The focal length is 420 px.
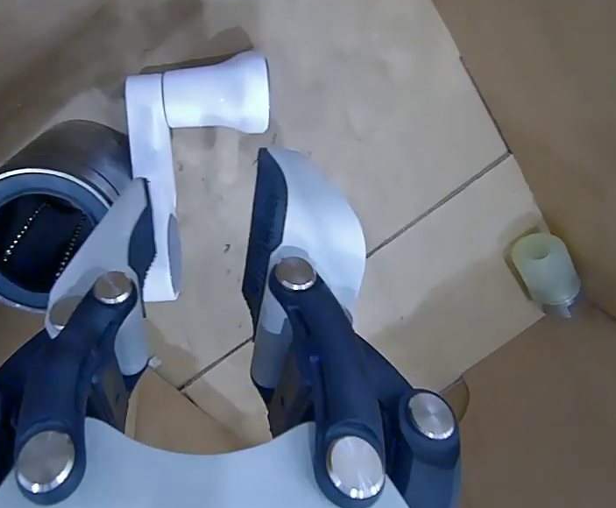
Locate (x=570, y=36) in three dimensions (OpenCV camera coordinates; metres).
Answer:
(0.084, -0.069, 0.141)

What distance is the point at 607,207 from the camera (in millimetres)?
197

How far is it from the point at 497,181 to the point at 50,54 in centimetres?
22.7

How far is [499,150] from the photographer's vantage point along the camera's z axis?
0.765 ft

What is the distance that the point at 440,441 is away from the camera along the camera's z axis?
7.7 cm

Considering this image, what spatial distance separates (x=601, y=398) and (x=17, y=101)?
310 mm

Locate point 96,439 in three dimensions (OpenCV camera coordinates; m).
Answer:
(-0.033, 0.029, 0.063)

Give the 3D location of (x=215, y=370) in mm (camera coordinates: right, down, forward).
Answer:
(-56, 67, 245)

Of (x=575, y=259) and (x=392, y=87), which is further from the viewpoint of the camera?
(x=575, y=259)

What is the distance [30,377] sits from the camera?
0.066m

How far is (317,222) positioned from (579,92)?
12.0 centimetres

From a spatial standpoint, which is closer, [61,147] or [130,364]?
[130,364]

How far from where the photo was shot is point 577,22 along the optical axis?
13.4 cm

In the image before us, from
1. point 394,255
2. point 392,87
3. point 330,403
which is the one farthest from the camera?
point 394,255

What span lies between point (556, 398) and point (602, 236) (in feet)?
0.301

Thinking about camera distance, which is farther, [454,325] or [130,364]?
[454,325]

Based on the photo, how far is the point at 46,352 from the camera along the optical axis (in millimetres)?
70

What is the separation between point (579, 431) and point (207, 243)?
205mm

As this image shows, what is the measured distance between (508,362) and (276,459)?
0.247 m

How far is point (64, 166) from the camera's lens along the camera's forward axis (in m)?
0.121

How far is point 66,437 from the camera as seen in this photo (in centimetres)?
5.9

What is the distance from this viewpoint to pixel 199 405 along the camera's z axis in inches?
9.98

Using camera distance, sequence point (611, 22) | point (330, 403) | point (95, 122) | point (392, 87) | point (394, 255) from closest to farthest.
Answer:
point (330, 403) → point (611, 22) → point (95, 122) → point (392, 87) → point (394, 255)
